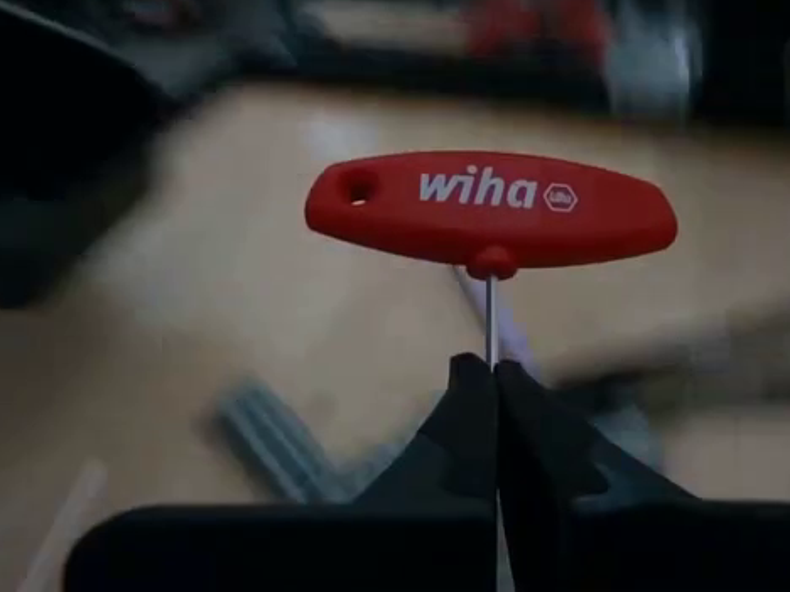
real length of the object @ (397, 199)? A rough figure will do. Write numbers in words.
eight centimetres
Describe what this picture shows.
A black gripper holds the thin metal shaft of a red T-handle tool above a blurry, cluttered light brown surface.
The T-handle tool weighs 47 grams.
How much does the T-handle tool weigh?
The T-handle tool weighs 47 grams.
Find the distance between the object @ (397, 199) and the camera. A rough figure will do. Write numbers in words.
eleven centimetres
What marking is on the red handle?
White "wiha" lettering and a hexagon logo
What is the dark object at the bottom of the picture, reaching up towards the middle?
It is a black gripper with two pointed fingers.
